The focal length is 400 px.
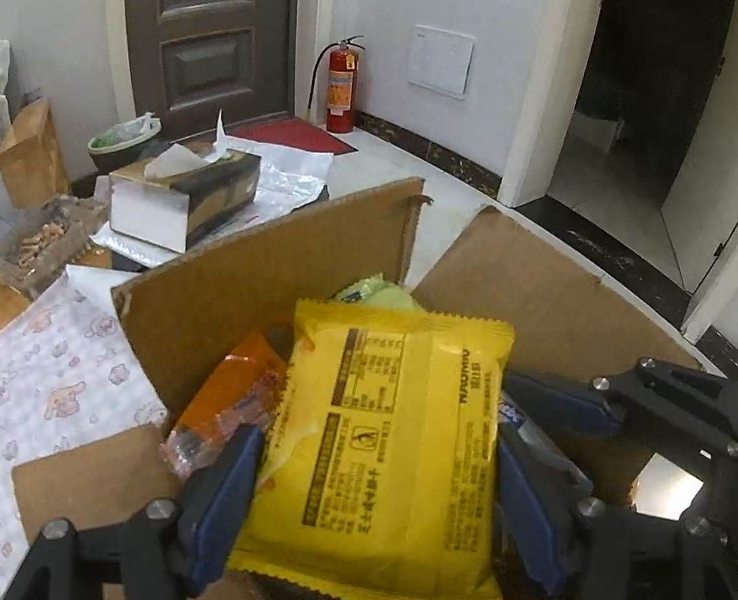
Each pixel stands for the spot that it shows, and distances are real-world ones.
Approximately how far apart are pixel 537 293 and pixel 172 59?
1.988 metres

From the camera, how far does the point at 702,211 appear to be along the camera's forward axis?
1231mm

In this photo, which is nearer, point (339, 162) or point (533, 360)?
point (533, 360)

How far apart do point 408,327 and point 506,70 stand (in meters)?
1.475

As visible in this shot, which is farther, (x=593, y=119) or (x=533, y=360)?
(x=593, y=119)

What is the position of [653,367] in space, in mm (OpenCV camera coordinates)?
(118, 26, 131)

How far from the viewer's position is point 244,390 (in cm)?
13.9

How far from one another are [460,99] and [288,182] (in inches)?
49.63

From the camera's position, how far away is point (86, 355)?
29.2 centimetres

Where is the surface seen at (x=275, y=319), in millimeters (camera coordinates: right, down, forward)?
(-38, 8, 156)

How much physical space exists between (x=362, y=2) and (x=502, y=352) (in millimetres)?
2013

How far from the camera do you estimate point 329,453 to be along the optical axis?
104 millimetres

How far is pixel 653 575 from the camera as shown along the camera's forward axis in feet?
0.172

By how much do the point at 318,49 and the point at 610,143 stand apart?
6.776 feet

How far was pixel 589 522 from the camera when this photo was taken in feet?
0.208

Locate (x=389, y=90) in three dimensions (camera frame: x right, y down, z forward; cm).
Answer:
(9.4, -99.4, 168.6)

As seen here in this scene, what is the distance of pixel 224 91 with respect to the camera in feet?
5.729

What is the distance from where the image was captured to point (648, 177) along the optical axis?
215.9cm

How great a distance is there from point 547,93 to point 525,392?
54.64 inches

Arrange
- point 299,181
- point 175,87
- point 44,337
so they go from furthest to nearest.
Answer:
1. point 175,87
2. point 299,181
3. point 44,337

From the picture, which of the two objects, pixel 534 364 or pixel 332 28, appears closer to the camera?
pixel 534 364

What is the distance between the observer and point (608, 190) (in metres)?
1.811

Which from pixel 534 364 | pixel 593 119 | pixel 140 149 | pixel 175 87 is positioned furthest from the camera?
pixel 593 119
